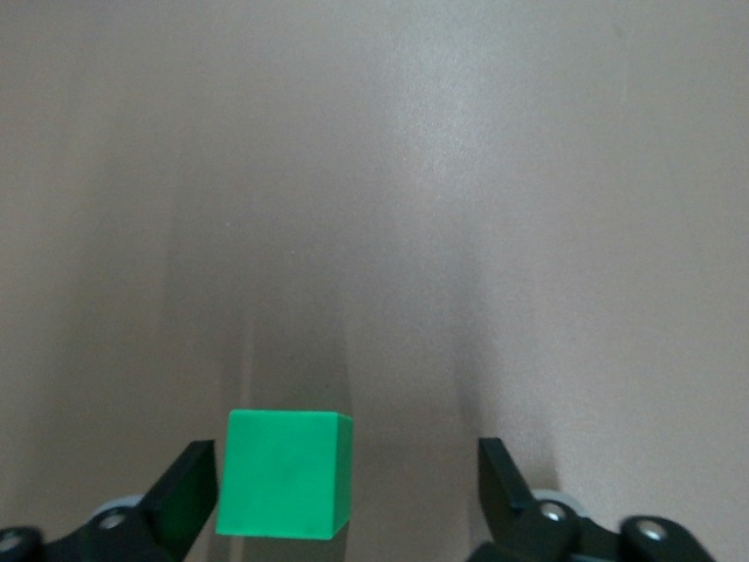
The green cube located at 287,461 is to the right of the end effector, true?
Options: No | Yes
No
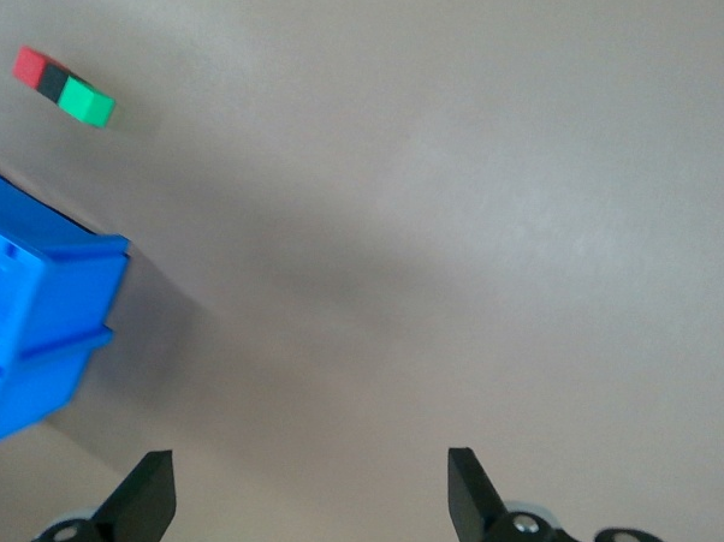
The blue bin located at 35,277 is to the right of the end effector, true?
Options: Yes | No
No
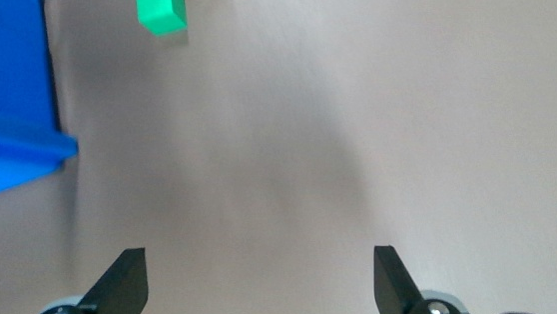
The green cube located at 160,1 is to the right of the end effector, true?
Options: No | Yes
No
